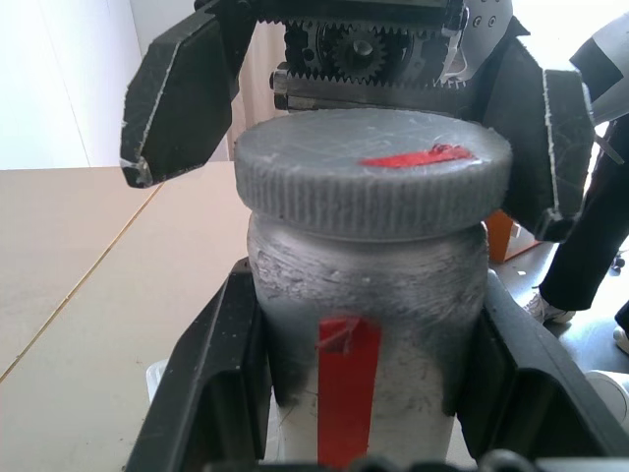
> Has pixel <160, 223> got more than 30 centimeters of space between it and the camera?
Yes
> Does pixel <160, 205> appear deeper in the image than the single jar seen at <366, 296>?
Yes
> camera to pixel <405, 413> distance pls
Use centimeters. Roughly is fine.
7 centimeters, roughly.
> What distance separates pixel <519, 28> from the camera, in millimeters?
About 82 millimeters.
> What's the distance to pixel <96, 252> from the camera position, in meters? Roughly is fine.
0.44 meters or so.
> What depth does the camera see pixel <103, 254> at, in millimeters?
About 435 millimeters from the camera.
